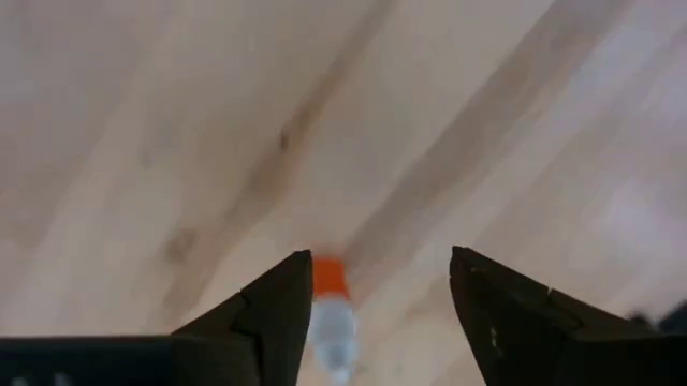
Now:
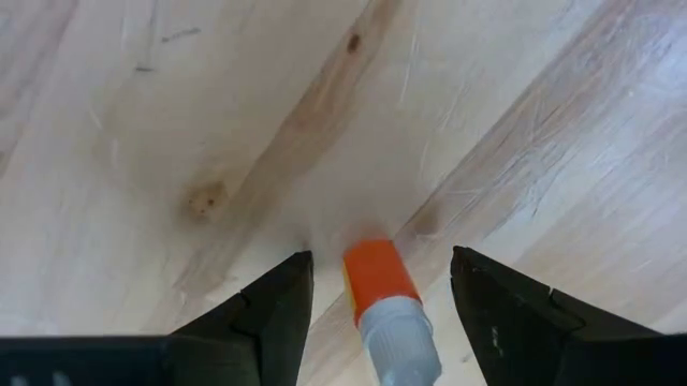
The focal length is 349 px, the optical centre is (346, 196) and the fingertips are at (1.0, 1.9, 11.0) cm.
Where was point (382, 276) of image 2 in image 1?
[329, 288]
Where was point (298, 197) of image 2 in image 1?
[257, 233]
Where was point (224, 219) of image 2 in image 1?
[198, 257]
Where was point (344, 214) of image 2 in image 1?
[296, 240]
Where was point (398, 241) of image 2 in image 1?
[345, 258]
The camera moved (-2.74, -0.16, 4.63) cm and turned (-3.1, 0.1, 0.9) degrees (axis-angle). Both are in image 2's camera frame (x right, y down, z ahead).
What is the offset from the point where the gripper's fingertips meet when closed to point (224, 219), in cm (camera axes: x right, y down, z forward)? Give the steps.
In image 1: (198, 257)
Lens distortion: small
With the camera's turn undone = (198, 257) rotated by (3.1, -0.1, -0.9) degrees = (199, 240)
Disparity in x = 199 - 224 = -25 px
Pixels from centre = 199 - 346 = -147 px
Depth = (focal length * move right - pixels from centre * move ahead) / disparity = (349 * (-2.74) - (-147) * 4.63) / (-25) = (-956.26 - (-680.61)) / (-25) = -275.65 / (-25) = 11.0 cm
Right of the camera = (x - centre x) * depth / focal length = (224 - 346) * 11.0 / 349 = -3.8 cm
Down from the camera = (y - centre y) * depth / focal length = (219 - 196) * 11.0 / 349 = 0.7 cm
Offset = (right, down, depth) - fingertips = (-3.8, 0.7, 11.0) - (1.0, 1.9, 11.0) = (-4.8, -1.2, 0.0) cm
Between the fingers? maybe
